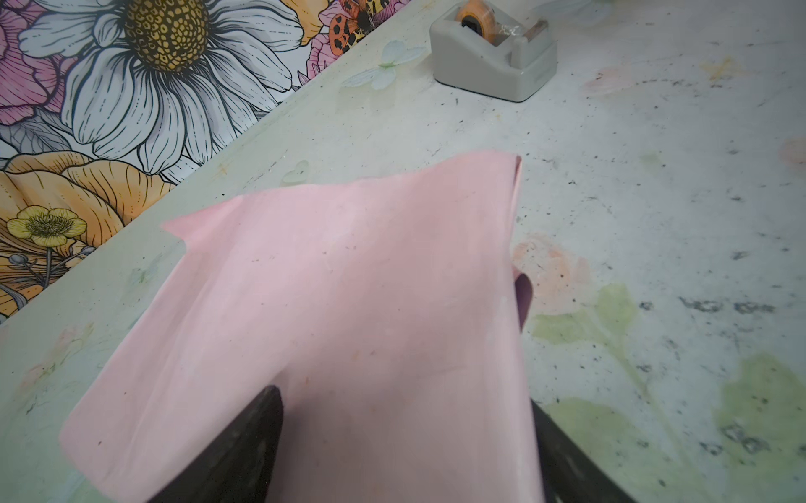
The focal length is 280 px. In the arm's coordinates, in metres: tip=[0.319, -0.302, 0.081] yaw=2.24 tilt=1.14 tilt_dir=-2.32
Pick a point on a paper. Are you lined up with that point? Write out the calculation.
Paper: pixel (349, 305)
Where the gripper would land, going straight down: (390, 405)
Gap right in the image ~ -0.012 m
Gap up in the image ~ 0.031 m
Image right, in the arm's axes = (cos(yaw), sin(yaw)) = (cos(2.24), sin(2.24)) = (-0.620, 0.784)
Image up, in the arm's axes = (-sin(yaw), cos(yaw)) = (-0.784, -0.620)
Move = gap right * image right + gap up * image up = -0.012 * (-0.620, 0.784) + 0.031 * (-0.784, -0.620) = (-0.017, -0.029) m
Goal = tip + move = (0.319, -0.302) + (-0.017, -0.029) = (0.302, -0.331) m
Distance to move = sqrt((-0.017)**2 + (-0.029)**2) = 0.034 m
Lined up (within 0.02 m)? 0.034 >= 0.02, so no
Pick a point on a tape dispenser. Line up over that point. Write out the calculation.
Tape dispenser: pixel (492, 65)
Where the gripper would land, going straight down: (390, 405)
Gap right in the image ~ 0.086 m
Gap up in the image ~ 0.249 m
Image right, in the arm's axes = (cos(yaw), sin(yaw)) = (cos(2.24), sin(2.24)) = (-0.620, 0.784)
Image up, in the arm's axes = (-sin(yaw), cos(yaw)) = (-0.784, -0.620)
Move = gap right * image right + gap up * image up = 0.086 * (-0.620, 0.784) + 0.249 * (-0.784, -0.620) = (-0.249, -0.087) m
Goal = tip + move = (0.319, -0.302) + (-0.249, -0.087) = (0.070, -0.389) m
Distance to move = sqrt((-0.249)**2 + (-0.087)**2) = 0.264 m
Lined up before moving (within 0.02 m)? 0.264 >= 0.02, so no
